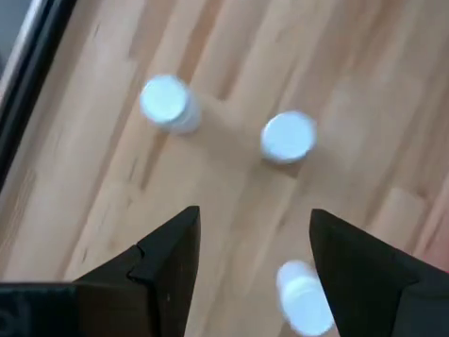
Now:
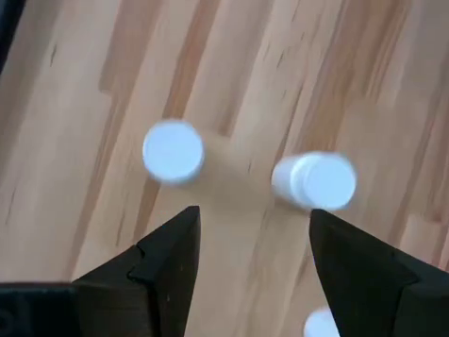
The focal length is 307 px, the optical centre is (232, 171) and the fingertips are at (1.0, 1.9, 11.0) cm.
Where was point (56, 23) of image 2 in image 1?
[100, 7]
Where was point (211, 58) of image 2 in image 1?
[218, 35]
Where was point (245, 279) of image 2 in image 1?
[230, 223]
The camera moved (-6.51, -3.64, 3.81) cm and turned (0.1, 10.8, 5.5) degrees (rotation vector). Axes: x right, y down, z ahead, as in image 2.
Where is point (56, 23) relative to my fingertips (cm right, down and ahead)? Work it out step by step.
In image 1: (100, 7)
Lens distortion: small
With the camera's turn undone = (100, 7) rotated by (-0.1, -10.8, -5.5) degrees = (7, 7)
Parallax in x = 7 - 56 = -49 px
Pixels from centre = 7 - 232 = -225 px
Depth = (focal length * move right - pixels from centre * move ahead) / parallax = (307 * (-6.51) - (-225) * 3.81) / (-49) = (-1998.57 - (-857.25)) / (-49) = -1141.32 / (-49) = 23.3 cm
Right of the camera ~ -13.6 cm
Down from the camera ~ -11.5 cm
From the fingertips = (right, down, depth) - fingertips = (-13.6, -11.5, 23.3) - (1.0, 1.9, 11.0) = (-14.6, -13.4, 12.3) cm
Is that point where the fingertips would close? no
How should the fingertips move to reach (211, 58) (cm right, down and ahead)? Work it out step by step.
In image 1: (218, 35)
Lens distortion: small
With the camera's turn undone = (218, 35) rotated by (-0.1, -10.8, -5.5) degrees = (145, 36)
Parallax in x = 145 - 211 = -66 px
Pixels from centre = 145 - 232 = -87 px
Depth = (focal length * move right - pixels from centre * move ahead) / parallax = (307 * (-6.51) - (-87) * 3.81) / (-66) = (-1998.57 - (-331.47)) / (-66) = -1667.1 / (-66) = 25.3 cm
Right of the camera = (x - centre x) * depth / focal length = (211 - 232) * 25.3 / 307 = -1.7 cm
Down from the camera = (y - centre y) * depth / focal length = (58 - 171) * 25.3 / 307 = -9.3 cm
From the fingertips = (right, down, depth) - fingertips = (-1.7, -9.3, 25.3) - (1.0, 1.9, 11.0) = (-2.7, -11.2, 14.3) cm
Is that point where the fingertips would close? no
